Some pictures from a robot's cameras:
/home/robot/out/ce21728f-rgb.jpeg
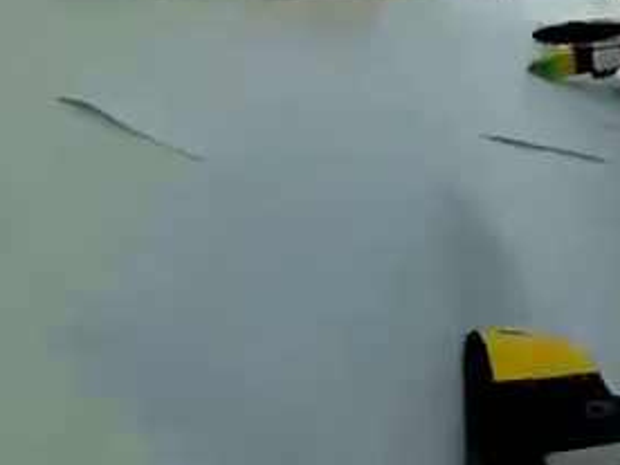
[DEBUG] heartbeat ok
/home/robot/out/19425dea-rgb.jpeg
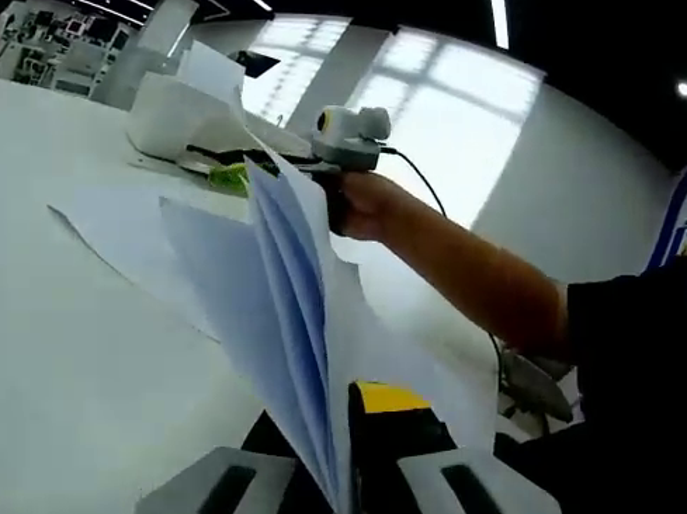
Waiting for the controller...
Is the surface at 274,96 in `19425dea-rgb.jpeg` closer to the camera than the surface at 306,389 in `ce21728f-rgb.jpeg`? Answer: no
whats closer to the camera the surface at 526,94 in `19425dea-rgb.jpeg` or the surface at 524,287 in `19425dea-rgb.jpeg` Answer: the surface at 524,287 in `19425dea-rgb.jpeg`
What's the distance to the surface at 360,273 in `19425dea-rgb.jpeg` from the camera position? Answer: 486 mm
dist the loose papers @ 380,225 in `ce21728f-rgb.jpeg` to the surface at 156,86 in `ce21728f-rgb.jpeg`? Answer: 186 mm
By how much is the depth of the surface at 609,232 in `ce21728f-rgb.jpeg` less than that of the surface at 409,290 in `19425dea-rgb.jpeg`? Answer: 304 mm
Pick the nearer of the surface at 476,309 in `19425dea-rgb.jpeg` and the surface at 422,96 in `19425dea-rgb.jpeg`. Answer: the surface at 476,309 in `19425dea-rgb.jpeg`
